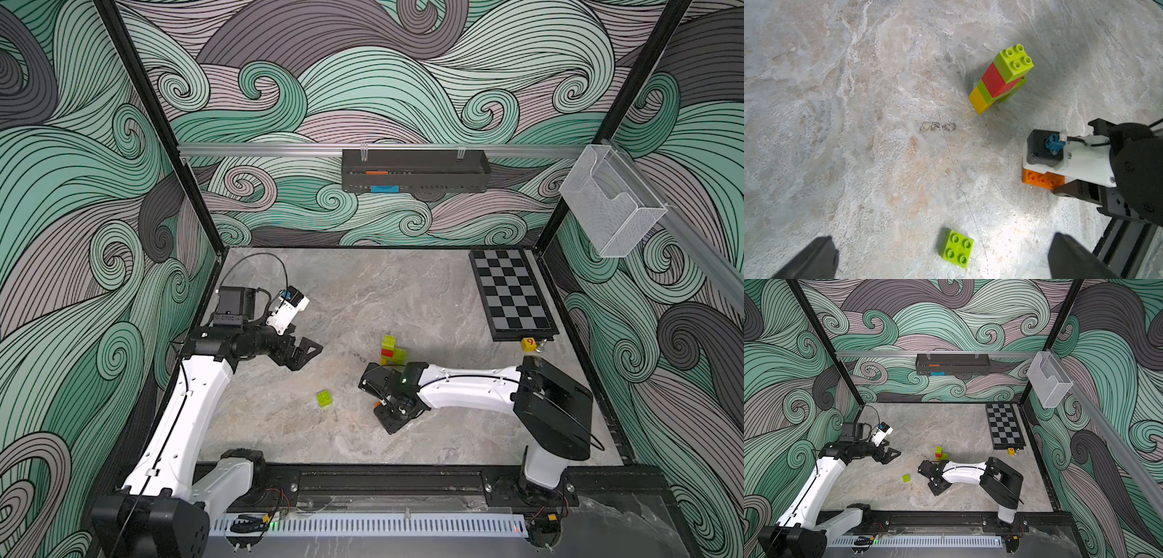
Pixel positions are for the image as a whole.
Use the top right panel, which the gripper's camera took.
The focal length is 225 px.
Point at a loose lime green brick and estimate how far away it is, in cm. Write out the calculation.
Pixel: (957, 248)
Opposite edges: (943, 245), (970, 253)
Span in pixels = sqrt((970 - 943)^2 + (253 - 245)^2) = 28 px
True span ≈ 3.6 cm
Depth = focal length * true span / span in pixels = 225 * 3.6 / 28 = 28.9 cm
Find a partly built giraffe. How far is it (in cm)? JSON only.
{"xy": [1001, 81], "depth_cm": 27.9}
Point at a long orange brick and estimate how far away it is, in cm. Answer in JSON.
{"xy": [1040, 180], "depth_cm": 33.0}
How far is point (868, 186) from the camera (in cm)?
29.2
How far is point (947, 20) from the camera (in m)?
0.41
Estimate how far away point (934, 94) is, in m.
0.35
